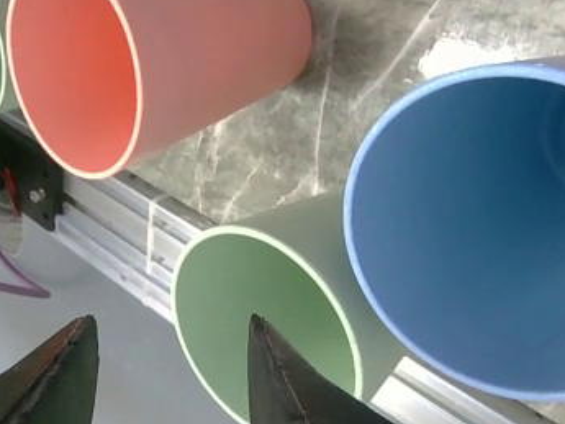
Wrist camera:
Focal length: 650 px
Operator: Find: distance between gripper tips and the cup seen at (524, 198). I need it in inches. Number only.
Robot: 6.4
